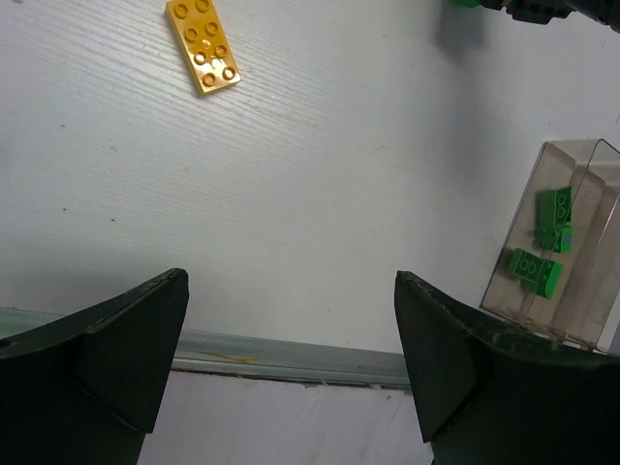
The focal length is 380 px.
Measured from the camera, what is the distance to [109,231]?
0.290 metres

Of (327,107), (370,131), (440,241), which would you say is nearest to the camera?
(327,107)

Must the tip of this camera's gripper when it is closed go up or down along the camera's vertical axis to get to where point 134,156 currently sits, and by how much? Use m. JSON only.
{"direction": "up", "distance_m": 0.077}

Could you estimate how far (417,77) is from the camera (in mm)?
374

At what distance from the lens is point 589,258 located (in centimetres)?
55.1

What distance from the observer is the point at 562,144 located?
475 millimetres

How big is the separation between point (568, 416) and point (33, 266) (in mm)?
322

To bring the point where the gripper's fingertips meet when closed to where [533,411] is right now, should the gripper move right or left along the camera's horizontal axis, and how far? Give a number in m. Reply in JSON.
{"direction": "right", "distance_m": 0.042}

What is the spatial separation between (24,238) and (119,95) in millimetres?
123

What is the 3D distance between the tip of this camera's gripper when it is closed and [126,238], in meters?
0.198

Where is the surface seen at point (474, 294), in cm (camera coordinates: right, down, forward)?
(21.1, 7.1, 46.7)

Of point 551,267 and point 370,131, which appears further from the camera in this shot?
point 551,267

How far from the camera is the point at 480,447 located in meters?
0.079

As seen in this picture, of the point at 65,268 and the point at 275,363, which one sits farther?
the point at 275,363

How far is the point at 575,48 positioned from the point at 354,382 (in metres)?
0.479

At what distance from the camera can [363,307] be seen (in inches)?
15.84

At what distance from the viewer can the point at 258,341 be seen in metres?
0.361

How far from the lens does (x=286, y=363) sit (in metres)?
0.382

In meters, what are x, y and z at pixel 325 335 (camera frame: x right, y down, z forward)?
(0.024, 0.102, 0.390)

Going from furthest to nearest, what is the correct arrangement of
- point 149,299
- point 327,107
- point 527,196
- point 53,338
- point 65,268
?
point 527,196, point 327,107, point 65,268, point 149,299, point 53,338

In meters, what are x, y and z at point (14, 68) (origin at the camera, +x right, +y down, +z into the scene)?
(-0.191, -0.111, 0.248)

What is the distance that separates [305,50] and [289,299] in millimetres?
224

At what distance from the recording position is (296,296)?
0.367 metres

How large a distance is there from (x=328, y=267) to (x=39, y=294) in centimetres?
24.2

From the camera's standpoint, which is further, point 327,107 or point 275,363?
point 275,363

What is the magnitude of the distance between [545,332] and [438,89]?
0.333 meters

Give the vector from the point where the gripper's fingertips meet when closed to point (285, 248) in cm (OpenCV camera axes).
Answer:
(-1.1, -0.5, 20.3)
